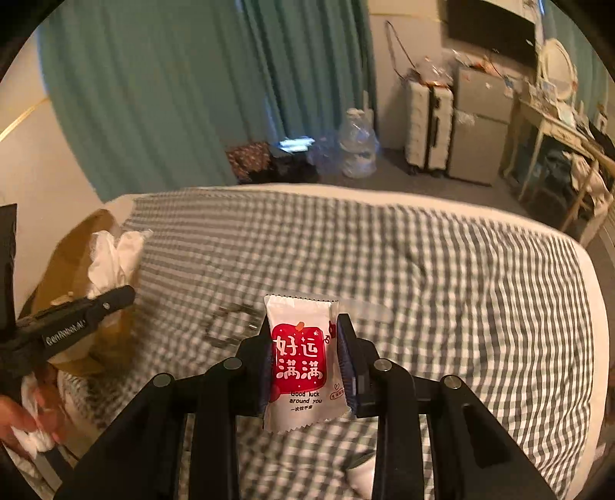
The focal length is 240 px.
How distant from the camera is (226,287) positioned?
1.127 feet

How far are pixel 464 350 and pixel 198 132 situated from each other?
1.434 m

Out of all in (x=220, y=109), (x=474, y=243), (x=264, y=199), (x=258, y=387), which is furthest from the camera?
(x=220, y=109)

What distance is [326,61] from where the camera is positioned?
134.0 cm

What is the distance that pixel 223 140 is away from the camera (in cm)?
143.2

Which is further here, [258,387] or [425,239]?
[425,239]

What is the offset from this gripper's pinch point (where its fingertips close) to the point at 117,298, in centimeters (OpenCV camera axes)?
(-15.6, -0.4, 1.6)

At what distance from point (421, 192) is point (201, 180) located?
1316 millimetres

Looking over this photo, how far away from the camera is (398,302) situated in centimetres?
27.6

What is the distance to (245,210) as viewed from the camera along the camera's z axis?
0.422 metres

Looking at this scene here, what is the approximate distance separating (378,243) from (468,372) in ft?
0.706

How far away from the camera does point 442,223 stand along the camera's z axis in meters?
0.313

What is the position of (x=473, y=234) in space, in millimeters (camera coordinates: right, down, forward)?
(250, -36, 292)

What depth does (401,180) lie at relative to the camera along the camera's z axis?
1.413 m

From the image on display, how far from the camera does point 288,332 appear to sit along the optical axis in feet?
0.337

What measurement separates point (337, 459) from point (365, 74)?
6.556 feet

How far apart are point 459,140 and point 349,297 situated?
142.9cm

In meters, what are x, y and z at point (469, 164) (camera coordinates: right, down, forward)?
(1.068, -0.614, 1.204)

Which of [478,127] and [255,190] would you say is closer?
[255,190]

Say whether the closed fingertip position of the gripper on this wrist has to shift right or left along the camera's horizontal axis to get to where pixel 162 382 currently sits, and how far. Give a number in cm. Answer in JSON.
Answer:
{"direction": "left", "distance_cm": 5.0}

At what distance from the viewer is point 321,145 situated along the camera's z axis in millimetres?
1454

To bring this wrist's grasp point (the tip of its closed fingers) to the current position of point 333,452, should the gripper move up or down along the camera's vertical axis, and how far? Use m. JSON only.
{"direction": "down", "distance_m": 0.169}

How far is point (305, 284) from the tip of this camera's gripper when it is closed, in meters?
0.193

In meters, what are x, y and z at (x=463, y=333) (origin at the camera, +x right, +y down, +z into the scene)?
(0.189, 0.092, 0.231)

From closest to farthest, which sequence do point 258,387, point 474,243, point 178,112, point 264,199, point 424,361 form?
point 258,387, point 424,361, point 474,243, point 264,199, point 178,112

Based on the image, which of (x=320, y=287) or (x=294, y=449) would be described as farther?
(x=320, y=287)

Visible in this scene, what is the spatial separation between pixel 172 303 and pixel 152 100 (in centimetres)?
103.0
